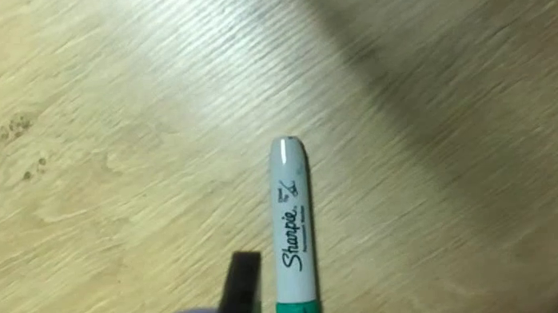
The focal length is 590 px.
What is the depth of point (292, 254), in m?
0.313
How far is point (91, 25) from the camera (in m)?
0.323
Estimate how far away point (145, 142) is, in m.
0.325
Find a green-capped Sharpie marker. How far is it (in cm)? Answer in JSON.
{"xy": [292, 229], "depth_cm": 31.2}
